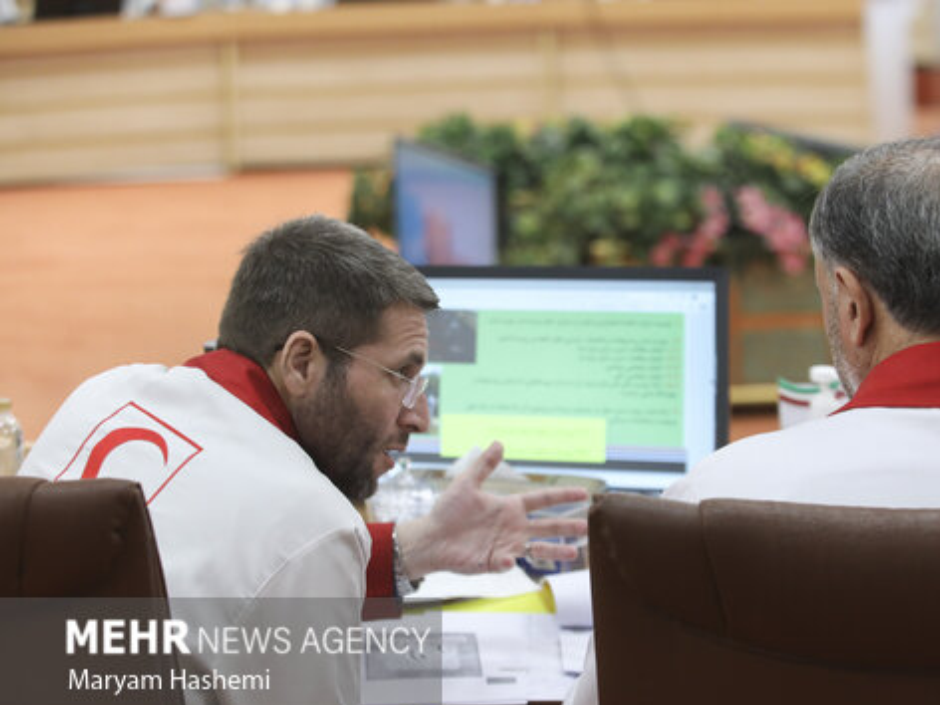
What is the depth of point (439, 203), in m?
11.331
